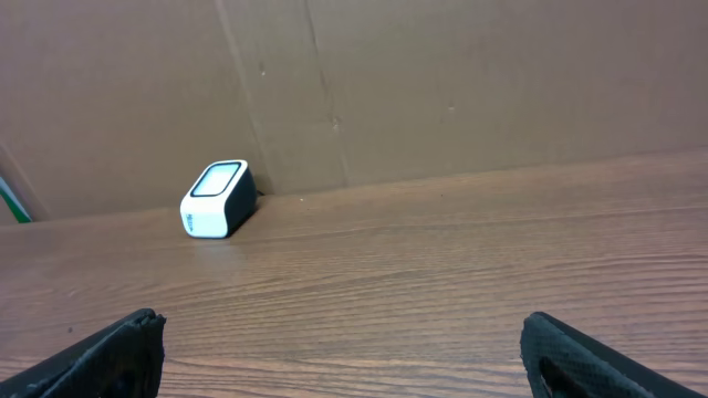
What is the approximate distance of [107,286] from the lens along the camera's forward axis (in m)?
0.507

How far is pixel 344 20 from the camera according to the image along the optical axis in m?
0.540

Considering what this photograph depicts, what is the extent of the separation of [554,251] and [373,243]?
209 mm

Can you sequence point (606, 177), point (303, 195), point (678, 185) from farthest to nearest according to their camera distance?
point (303, 195) > point (606, 177) > point (678, 185)

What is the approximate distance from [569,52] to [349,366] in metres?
0.508

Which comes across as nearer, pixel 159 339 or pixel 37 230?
pixel 159 339

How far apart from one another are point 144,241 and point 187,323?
29.0 cm

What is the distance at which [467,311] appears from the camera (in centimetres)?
33.6

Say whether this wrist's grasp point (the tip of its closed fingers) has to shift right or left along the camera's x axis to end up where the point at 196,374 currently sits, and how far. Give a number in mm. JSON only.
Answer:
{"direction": "left", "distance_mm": 144}

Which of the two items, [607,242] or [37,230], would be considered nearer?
[607,242]

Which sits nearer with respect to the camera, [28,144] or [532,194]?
[532,194]

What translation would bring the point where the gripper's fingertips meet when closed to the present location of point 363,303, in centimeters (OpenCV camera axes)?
(1.3, 7.6, 27.9)

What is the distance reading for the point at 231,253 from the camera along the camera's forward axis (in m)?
0.524

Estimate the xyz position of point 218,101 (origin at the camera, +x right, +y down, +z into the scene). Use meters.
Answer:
(-0.237, -0.172, 0.640)

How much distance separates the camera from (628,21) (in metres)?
0.475

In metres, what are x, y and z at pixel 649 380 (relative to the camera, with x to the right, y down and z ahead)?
(0.051, 0.031, 0.060)

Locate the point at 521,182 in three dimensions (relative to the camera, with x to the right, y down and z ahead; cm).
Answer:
(25.7, -2.2, 53.9)

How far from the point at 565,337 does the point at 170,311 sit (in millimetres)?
450

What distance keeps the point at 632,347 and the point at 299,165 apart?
1.745 feet

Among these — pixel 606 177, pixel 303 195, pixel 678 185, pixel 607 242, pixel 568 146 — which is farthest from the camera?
pixel 303 195

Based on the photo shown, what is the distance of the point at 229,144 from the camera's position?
26.62 inches

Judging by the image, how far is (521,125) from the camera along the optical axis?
22.04 inches

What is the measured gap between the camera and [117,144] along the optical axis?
0.732m

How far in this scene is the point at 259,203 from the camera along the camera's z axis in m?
0.668

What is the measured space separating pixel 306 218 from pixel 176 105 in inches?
13.21

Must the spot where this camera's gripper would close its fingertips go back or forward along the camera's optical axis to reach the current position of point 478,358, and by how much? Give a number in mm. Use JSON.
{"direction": "forward", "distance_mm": 194}

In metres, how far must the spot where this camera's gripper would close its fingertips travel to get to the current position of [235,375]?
0.281
